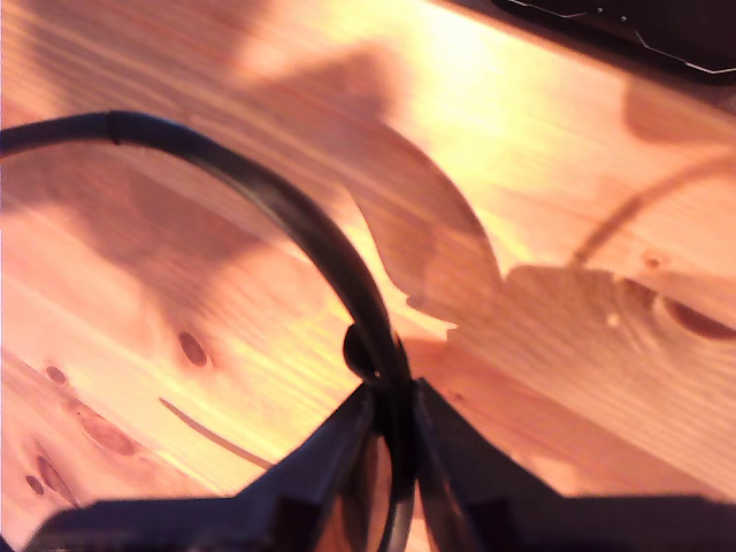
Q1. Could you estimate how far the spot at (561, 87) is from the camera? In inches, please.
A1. The spot at (561, 87) appears at a camera distance of 4.9 inches.

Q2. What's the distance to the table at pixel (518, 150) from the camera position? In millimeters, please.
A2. The camera is separated from the table at pixel (518, 150) by 134 millimeters.

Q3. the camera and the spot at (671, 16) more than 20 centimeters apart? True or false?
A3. false

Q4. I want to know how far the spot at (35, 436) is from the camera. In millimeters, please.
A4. In camera coordinates, the spot at (35, 436) has a depth of 302 millimeters.

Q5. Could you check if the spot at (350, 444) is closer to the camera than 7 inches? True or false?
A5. true

